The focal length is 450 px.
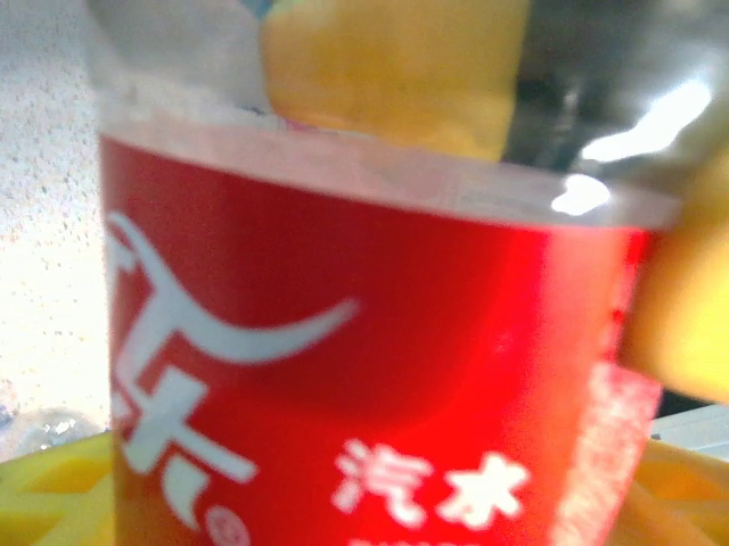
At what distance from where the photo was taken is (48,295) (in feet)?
1.065

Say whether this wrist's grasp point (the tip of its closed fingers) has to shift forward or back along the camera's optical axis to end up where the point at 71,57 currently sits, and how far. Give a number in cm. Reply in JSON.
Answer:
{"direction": "forward", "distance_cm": 33.8}

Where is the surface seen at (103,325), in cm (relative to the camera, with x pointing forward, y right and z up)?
(33.9, -20.1, -4.1)

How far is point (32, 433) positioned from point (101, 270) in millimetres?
130

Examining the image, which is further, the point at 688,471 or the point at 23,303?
the point at 23,303

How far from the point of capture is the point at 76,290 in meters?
0.338

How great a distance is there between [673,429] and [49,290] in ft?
2.125

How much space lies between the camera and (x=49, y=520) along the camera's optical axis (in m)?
0.057

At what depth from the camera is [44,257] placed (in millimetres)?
334

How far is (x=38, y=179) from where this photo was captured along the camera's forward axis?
1.174 ft

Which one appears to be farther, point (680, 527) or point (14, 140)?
point (14, 140)

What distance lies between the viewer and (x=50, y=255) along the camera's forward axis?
0.338 m

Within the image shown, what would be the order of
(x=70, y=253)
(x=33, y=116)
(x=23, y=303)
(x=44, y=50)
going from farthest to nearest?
(x=44, y=50) > (x=33, y=116) > (x=70, y=253) > (x=23, y=303)

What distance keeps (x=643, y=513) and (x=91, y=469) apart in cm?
8.2

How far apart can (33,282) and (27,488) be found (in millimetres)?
326

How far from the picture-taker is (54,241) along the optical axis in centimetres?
34.4

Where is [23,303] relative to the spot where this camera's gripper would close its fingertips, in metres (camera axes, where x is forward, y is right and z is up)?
(0.219, -0.244, 0.012)

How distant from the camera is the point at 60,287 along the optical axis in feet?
1.089

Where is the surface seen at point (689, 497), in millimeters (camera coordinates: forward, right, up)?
(67, 49, -34)

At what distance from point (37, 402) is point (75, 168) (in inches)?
7.93

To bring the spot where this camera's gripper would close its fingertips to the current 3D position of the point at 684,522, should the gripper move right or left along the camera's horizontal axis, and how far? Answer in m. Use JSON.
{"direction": "right", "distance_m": 0.038}

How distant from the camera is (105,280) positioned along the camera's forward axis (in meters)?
0.355

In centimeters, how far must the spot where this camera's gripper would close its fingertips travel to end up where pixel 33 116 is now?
43.9

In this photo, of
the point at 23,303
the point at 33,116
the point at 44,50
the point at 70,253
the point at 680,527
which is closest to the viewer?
the point at 680,527

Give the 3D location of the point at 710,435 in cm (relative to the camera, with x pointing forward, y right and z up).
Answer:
(50.0, 39.4, -18.6)

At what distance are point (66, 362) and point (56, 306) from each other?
44 mm

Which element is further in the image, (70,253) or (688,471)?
(70,253)
